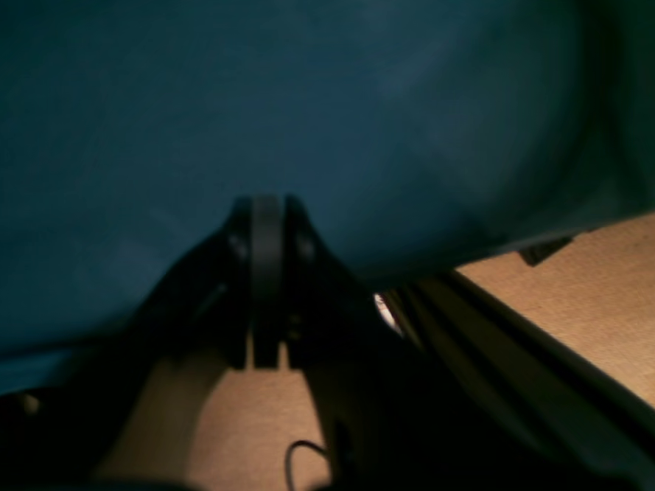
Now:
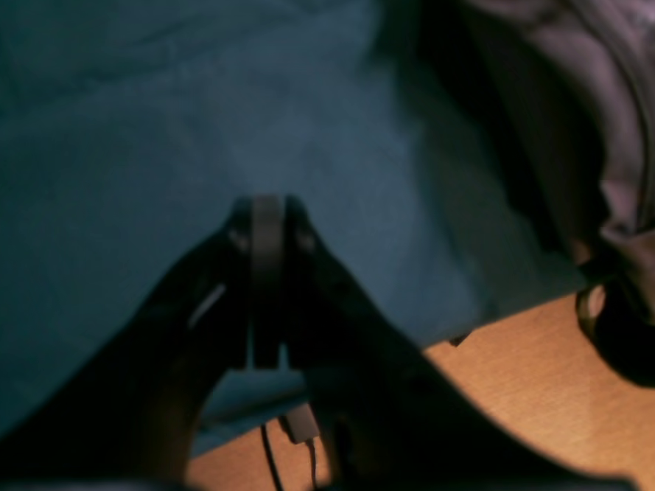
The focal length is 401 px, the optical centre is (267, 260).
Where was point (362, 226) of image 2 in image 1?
[510, 63]
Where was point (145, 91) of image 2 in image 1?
out of view
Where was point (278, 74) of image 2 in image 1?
out of view
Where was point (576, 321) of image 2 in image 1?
out of view
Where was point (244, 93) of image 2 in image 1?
out of view
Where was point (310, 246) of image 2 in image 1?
on the gripper
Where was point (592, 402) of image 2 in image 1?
out of view
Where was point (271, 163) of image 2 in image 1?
out of view
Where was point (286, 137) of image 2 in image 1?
out of view
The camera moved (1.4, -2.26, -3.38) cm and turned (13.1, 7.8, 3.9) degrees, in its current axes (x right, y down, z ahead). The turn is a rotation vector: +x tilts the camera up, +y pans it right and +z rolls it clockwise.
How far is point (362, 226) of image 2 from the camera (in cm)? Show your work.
Same point in image 1: (510, 63)
Lens distortion: small
Corrected for the turn = (510, 63) rotated by (-13.1, -7.8, -3.9) degrees = (416, 164)
Shift in y = 164 - 226 = -62 px
Pixels from centre = 164 - 260 = -96 px
Depth = (focal length * move down - pixels from centre * move ahead) / shift = (401 * (-2.26) - (-96) * (-3.38)) / (-62) = (-906.26 - 324.48) / (-62) = -1230.74 / (-62) = 19.9 cm
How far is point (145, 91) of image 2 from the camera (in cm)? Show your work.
Same point in image 1: out of view, so can't triangulate
Depth ≈ 18.5 cm
